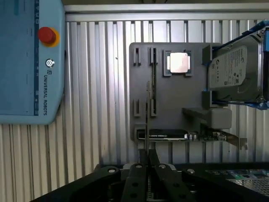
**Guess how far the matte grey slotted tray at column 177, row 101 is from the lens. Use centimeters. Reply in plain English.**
The depth of the matte grey slotted tray at column 177, row 101 is 36.7 centimetres.

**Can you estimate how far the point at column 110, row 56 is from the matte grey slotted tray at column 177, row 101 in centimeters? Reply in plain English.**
In the real scene, the matte grey slotted tray at column 177, row 101 and the point at column 110, row 56 are separated by 17.8 centimetres, point to point.

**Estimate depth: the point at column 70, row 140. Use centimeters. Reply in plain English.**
In this image, the depth of the point at column 70, row 140 is roughly 37.3 centimetres.

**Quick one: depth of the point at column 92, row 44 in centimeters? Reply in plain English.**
The depth at the point at column 92, row 44 is 36.7 centimetres.

